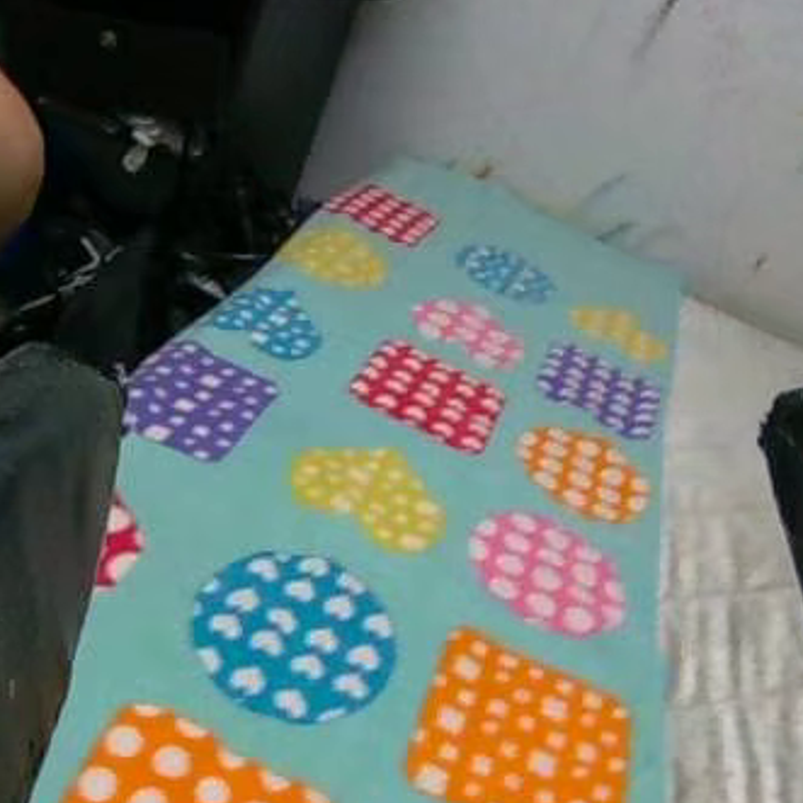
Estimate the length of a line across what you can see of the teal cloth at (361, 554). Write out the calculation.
Real size ≈ 37.8 cm
Opposite edges: (130, 508), (655, 613)
Apparent size = sqrt((655 - 130)^2 + (613 - 508)^2) = 535 px
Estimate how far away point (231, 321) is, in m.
0.84
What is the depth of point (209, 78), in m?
1.05
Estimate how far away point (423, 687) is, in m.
0.58
